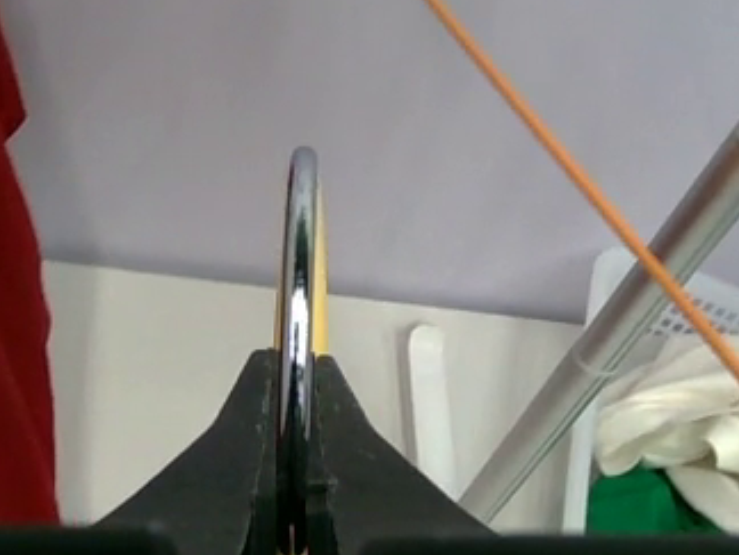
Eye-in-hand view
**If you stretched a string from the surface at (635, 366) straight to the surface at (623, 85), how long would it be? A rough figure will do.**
28 cm.

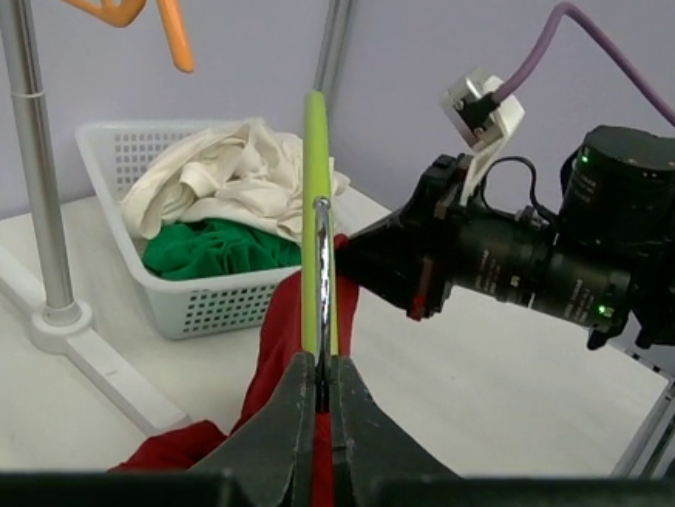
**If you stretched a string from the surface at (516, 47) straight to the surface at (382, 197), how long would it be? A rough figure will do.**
34 cm.

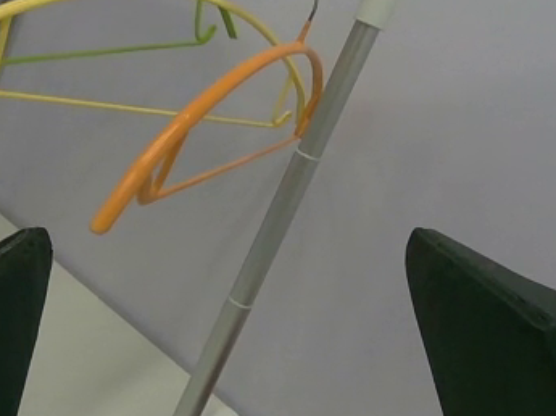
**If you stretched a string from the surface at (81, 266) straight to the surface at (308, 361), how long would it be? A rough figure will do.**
36 cm.

